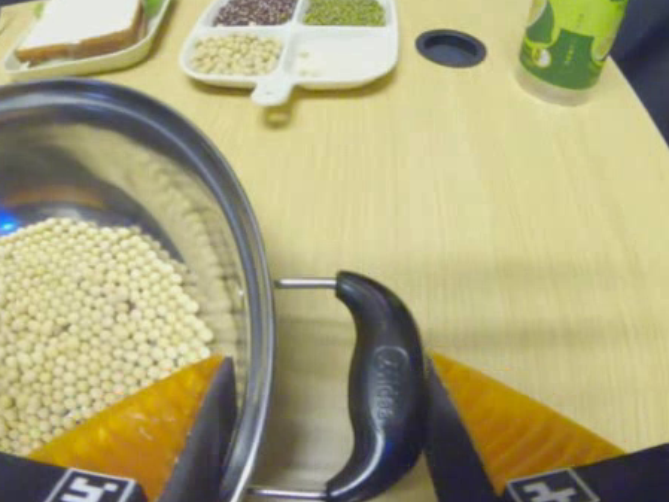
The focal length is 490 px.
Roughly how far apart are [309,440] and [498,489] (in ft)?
0.41

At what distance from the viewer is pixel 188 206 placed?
18.4 centimetres

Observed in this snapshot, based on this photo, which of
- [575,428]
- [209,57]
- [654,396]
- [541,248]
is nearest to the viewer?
[575,428]

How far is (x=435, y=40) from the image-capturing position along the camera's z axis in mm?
350

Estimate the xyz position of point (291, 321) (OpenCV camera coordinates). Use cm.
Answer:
(-2.0, 3.7, 22.0)

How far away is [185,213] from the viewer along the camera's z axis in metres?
0.19

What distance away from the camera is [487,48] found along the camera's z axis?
34.3cm

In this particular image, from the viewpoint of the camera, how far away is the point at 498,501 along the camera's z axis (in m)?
0.07

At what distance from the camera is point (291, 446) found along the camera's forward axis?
187 millimetres

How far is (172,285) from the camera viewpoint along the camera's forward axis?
0.21 metres

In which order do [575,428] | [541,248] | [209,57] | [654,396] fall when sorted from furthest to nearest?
1. [209,57]
2. [541,248]
3. [654,396]
4. [575,428]

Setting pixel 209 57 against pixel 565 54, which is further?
pixel 209 57

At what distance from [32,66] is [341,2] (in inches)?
11.13

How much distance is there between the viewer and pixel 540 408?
0.356 ft

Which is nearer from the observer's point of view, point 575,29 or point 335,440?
point 335,440

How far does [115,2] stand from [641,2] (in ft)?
2.22

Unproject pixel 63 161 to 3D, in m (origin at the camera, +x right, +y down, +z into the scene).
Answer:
(-0.137, -0.047, 0.211)

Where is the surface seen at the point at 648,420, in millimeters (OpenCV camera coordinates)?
(147, 98, 179)

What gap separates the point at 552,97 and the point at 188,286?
0.27 metres

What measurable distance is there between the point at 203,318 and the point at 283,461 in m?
0.08

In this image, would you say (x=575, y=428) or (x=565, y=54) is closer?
(x=575, y=428)

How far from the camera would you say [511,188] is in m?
0.26

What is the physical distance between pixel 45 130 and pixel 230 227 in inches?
5.21
